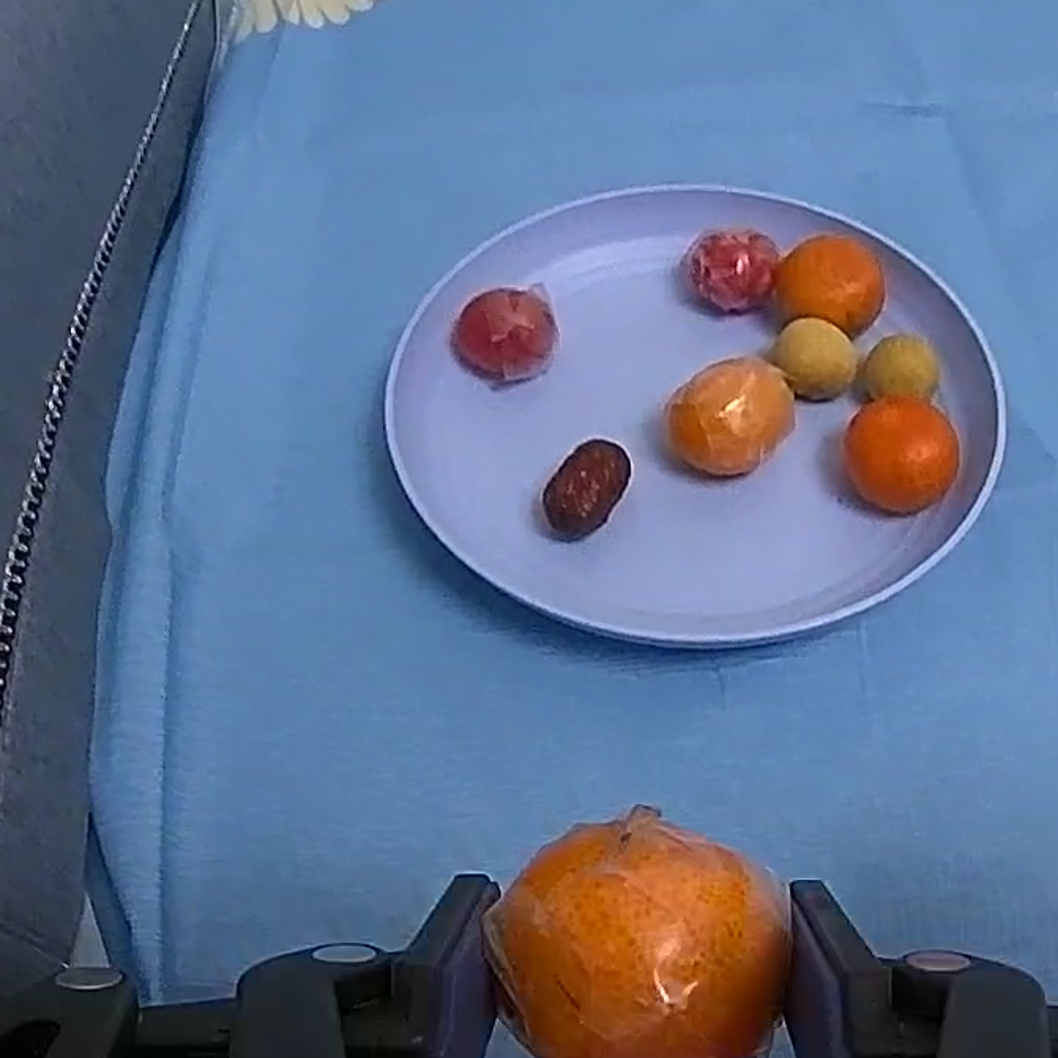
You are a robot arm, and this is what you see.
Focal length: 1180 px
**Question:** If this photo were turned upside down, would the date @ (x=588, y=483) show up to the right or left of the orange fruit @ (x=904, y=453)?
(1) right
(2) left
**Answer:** 1

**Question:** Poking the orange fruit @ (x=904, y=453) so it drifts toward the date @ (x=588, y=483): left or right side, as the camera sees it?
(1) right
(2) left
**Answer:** 1

